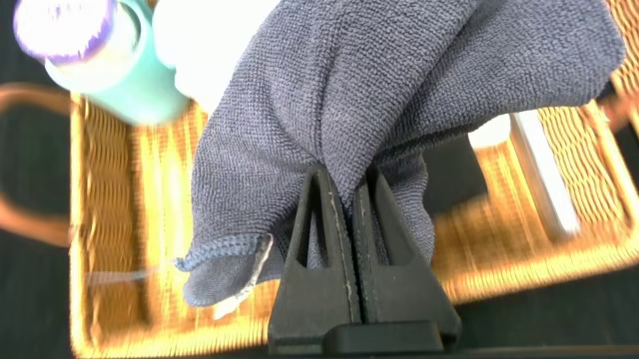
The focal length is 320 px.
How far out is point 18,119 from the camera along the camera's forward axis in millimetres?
346

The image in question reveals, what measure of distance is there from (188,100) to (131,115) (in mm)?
59

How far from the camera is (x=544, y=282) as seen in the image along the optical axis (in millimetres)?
271

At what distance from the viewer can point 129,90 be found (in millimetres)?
241

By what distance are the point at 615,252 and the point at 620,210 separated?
3.1cm

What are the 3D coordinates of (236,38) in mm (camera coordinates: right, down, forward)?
(-55, -100, 229)

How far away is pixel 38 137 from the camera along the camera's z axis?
1.124ft

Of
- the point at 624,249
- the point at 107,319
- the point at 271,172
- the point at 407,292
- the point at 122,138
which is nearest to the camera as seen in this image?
the point at 407,292

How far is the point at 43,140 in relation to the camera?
0.34m

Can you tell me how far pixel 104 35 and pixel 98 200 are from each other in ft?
0.43

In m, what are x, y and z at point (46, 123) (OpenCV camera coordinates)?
(-0.289, -0.060, 0.345)

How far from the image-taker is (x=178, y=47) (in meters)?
0.23

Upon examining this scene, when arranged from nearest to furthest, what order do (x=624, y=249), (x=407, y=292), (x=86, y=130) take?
(x=407, y=292)
(x=624, y=249)
(x=86, y=130)

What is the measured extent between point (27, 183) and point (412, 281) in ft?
1.33

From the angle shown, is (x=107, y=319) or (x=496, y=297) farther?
(x=496, y=297)

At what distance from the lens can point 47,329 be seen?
0.945 ft

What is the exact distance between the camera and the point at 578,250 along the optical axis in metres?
0.23

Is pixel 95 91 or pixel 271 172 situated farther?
pixel 95 91

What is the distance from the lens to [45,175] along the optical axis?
1.089 feet

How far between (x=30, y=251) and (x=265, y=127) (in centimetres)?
33.2

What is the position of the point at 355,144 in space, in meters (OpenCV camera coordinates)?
(0.014, -0.011, 0.104)

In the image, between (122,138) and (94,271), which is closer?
(94,271)

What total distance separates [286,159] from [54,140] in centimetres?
34.8
